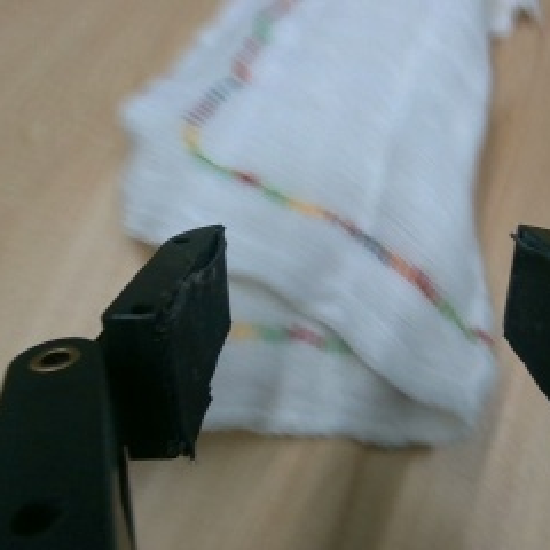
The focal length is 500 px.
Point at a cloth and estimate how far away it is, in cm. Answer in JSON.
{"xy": [349, 246], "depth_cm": 16.9}
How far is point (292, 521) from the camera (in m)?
0.133
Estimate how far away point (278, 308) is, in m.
0.160
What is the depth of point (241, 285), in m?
0.163
